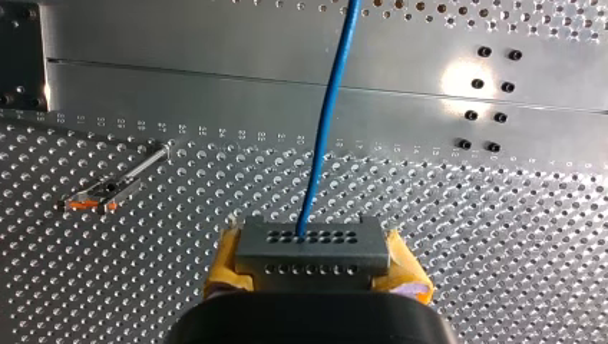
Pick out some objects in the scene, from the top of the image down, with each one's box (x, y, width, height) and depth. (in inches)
1. black metal plate: [0, 3, 47, 109]; 16.1 in
2. silver metal tool: [56, 145, 113, 70]; 12.3 in

